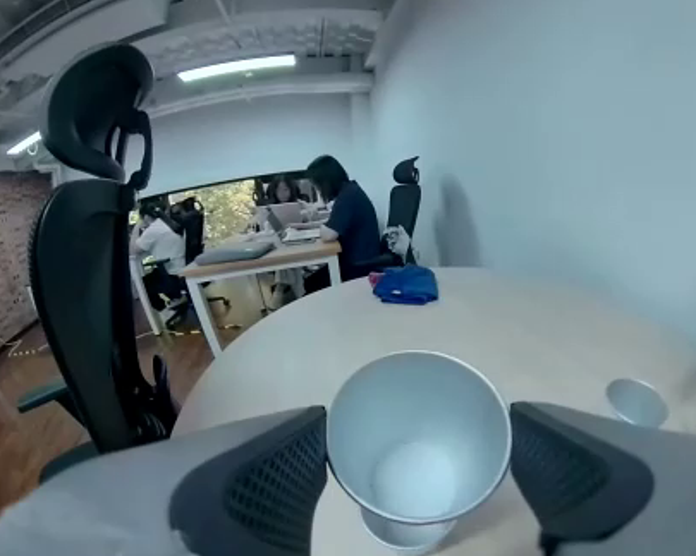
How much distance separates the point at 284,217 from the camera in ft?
6.204

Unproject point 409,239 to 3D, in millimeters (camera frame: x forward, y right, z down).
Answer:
(1481, 358, -229)

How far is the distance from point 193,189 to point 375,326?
4.086 meters

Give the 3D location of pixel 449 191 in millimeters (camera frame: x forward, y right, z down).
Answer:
(1464, 610, -543)

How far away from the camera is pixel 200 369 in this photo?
73.24 inches

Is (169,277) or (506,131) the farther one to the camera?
(169,277)

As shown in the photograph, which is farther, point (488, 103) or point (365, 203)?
point (365, 203)

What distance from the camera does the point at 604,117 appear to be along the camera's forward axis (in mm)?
437

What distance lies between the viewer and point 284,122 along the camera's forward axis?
329.0cm

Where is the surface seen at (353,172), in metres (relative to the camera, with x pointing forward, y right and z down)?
(3.562, 0.037, -1.500)

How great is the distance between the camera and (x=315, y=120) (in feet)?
10.841

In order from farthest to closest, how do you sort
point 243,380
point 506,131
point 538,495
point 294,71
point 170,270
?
point 294,71
point 170,270
point 506,131
point 243,380
point 538,495

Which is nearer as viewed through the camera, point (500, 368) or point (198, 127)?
point (500, 368)

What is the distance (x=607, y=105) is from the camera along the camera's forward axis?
0.411 meters

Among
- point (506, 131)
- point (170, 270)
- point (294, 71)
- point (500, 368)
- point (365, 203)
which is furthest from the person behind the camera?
point (294, 71)

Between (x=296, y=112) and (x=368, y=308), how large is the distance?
141.28 inches

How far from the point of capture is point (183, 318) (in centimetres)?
251.7

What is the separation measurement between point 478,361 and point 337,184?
1284 millimetres

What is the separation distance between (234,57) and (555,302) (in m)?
3.965

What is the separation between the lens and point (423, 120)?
1620mm

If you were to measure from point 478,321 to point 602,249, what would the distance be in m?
0.521

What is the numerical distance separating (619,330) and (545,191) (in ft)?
2.002

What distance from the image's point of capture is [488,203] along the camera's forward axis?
109.6 centimetres
